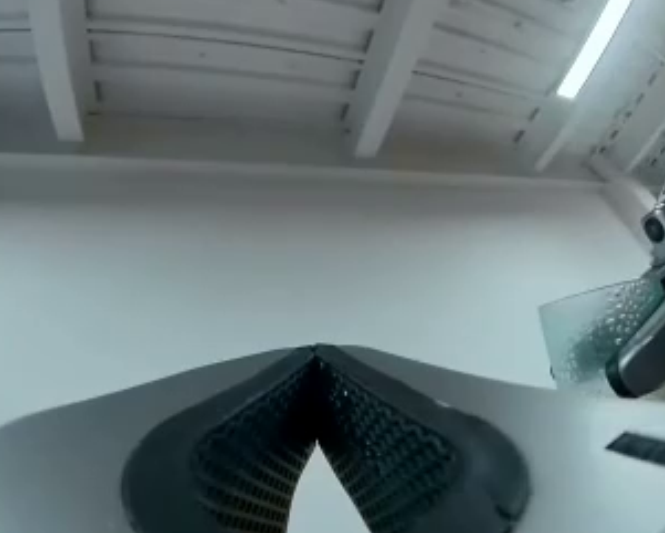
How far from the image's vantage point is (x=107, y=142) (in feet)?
5.124

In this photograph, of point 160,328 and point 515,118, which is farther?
point 515,118

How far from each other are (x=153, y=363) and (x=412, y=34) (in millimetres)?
1776

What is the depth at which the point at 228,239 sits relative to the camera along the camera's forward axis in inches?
62.76

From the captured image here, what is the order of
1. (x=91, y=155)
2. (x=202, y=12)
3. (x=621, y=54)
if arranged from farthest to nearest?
1. (x=621, y=54)
2. (x=91, y=155)
3. (x=202, y=12)

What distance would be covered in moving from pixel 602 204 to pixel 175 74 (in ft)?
12.805

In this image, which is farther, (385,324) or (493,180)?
(493,180)

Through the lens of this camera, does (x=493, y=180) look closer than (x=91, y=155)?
No

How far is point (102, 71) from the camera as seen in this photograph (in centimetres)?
128.5

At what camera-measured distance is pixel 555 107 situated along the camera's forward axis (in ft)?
6.672

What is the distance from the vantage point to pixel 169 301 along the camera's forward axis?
1.351 m

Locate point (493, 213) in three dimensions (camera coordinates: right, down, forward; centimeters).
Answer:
(117.2, -34.1, 228.7)

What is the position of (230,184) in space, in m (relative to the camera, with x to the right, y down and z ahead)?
(-0.578, -0.446, 1.795)

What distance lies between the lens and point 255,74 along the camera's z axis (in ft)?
4.950

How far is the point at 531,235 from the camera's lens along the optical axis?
225.0 cm

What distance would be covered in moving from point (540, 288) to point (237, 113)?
2098 mm

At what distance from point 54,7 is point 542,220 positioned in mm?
3286

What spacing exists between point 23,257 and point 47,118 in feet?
2.756

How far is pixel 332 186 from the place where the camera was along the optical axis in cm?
198.2

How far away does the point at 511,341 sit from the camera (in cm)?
166.0

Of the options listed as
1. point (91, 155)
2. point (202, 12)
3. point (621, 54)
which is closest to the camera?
point (202, 12)

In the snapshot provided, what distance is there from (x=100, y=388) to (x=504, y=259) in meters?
2.175

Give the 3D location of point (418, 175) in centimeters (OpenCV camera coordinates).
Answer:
(57.1, -57.5, 209.3)
